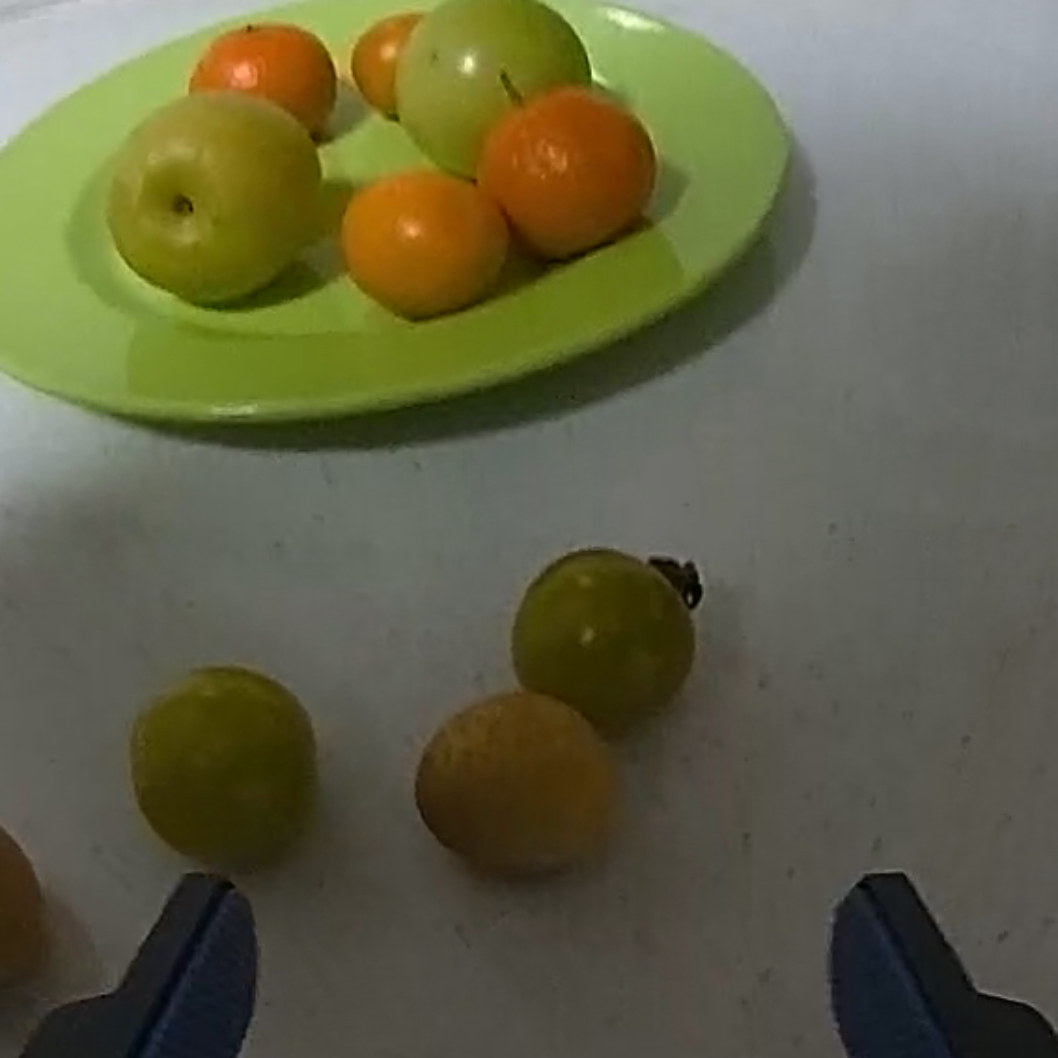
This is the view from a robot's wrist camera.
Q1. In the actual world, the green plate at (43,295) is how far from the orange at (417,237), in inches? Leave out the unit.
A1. 3.8

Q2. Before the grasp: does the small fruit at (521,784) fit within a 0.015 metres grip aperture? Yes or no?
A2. no

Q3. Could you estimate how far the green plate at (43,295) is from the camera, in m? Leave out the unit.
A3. 0.252

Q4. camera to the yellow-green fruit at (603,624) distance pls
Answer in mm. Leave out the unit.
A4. 170

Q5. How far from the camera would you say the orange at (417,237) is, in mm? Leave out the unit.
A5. 231

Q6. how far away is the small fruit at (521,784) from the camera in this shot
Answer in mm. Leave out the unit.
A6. 155

